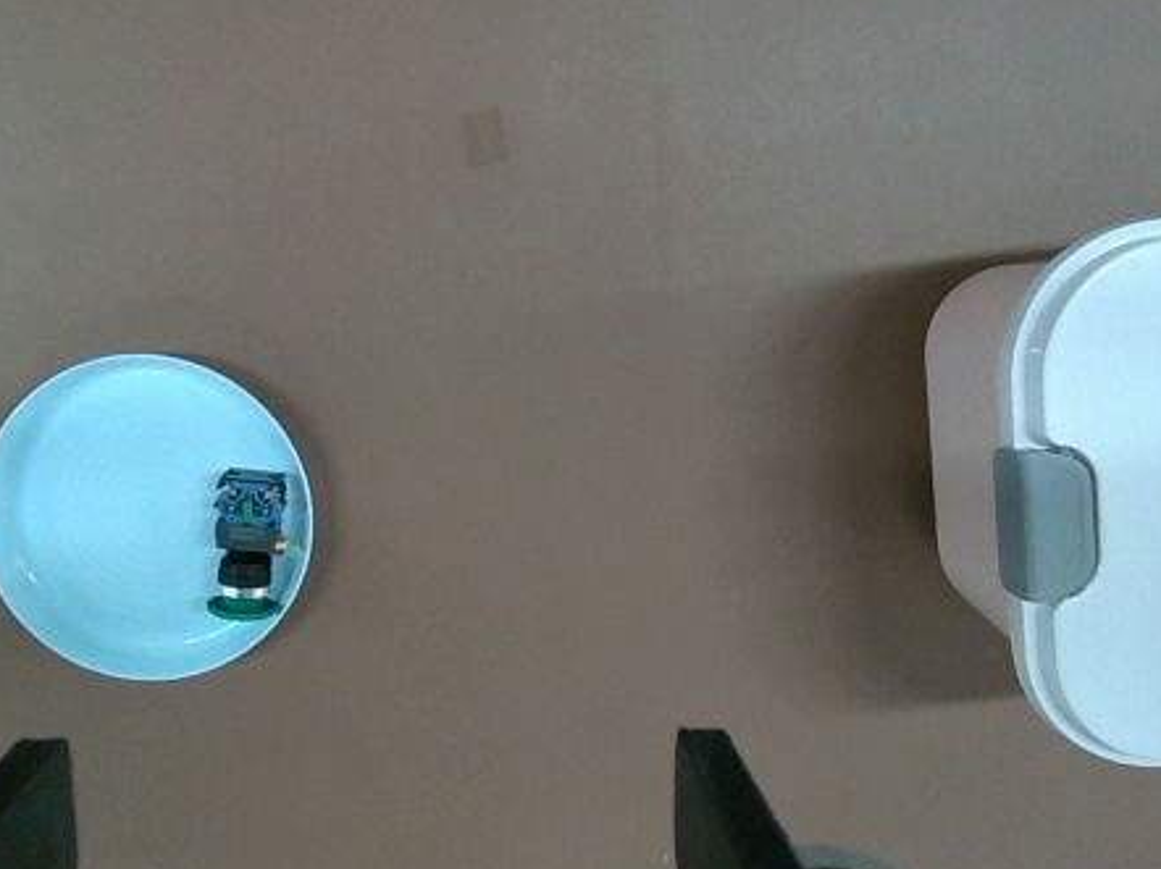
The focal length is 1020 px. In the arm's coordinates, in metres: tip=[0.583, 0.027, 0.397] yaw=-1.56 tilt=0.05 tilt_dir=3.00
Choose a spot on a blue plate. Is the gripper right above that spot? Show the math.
Blue plate: at (95, 510)
Where the gripper would land: (431, 381)
Gap right in the picture ≈ -0.189 m
Gap up in the picture ≈ -0.070 m
Picture right, in the arm's axes = (cos(yaw), sin(yaw)) = (cos(-1.56), sin(-1.56)) = (0.011, -1.000)
Picture up, in the arm's axes = (-sin(yaw), cos(yaw)) = (1.000, 0.011)
Move = gap right × picture right + gap up × picture up = -0.189 × (0.011, -1.000) + (-0.070) × (1.000, 0.011) = (-0.072, 0.188) m
Goal = tip + move = (0.583, 0.027) + (-0.072, 0.188) = (0.511, 0.215) m
Length of the move = √((-0.072)² + 0.188²) = 0.201 m
Lined up (within 0.02 m)? 0.201 ≥ 0.02, so no
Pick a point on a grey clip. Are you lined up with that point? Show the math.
Grey clip: at (1046, 487)
Where the gripper would land: (431, 381)
Gap right in the picture ≈ 0.256 m
Gap up in the picture ≈ -0.026 m
Picture right, in the arm's axes = (cos(yaw), sin(yaw)) = (cos(-1.56), sin(-1.56)) = (0.011, -1.000)
Picture up, in the arm's axes = (-sin(yaw), cos(yaw)) = (1.000, 0.011)
Move = gap right × picture right + gap up × picture up = 0.256 × (0.011, -1.000) + (-0.026) × (1.000, 0.011) = (-0.023, -0.256) m
Goal = tip + move = (0.583, 0.027) + (-0.023, -0.256) = (0.560, -0.229) m
Length of the move = √((-0.023)² + (-0.256)²) = 0.257 m
Lined up (within 0.02 m)? 0.257 ≥ 0.02, so no
